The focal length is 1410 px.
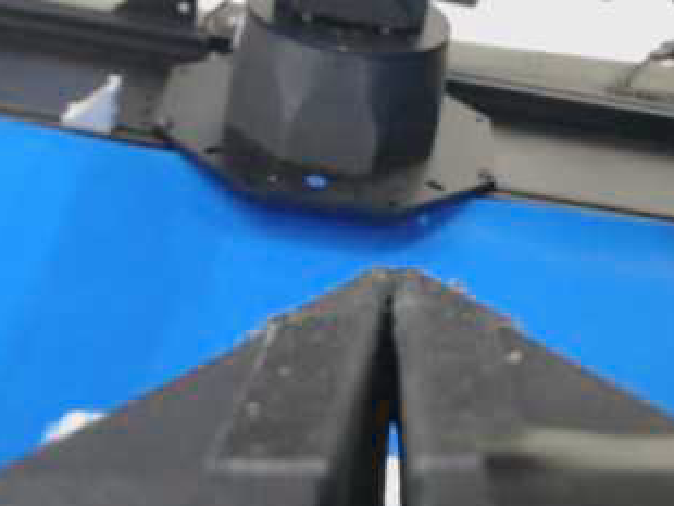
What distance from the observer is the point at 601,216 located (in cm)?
81.3

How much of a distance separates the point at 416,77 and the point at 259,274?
0.136 m

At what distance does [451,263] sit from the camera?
74.6 cm

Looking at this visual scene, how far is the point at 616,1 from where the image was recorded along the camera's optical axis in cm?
115.0

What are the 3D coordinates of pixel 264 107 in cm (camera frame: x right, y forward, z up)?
(-3.9, 76.3, 7.8)

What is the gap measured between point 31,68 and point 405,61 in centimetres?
27.9

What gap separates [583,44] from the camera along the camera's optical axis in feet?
3.476

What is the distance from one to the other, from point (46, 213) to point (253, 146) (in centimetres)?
11.9

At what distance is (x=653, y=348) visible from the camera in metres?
0.700

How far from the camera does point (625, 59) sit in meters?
1.042

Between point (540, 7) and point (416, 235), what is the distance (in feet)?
1.341

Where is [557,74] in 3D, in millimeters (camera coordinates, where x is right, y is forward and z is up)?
(165, 1050, 133)

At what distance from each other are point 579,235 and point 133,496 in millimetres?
724

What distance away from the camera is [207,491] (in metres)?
0.081

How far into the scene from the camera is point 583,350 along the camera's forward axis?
0.693 meters

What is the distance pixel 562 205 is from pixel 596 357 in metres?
0.154

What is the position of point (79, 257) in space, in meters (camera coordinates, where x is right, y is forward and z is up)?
(-0.128, 0.708, -0.002)

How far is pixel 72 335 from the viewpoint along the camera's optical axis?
653 mm
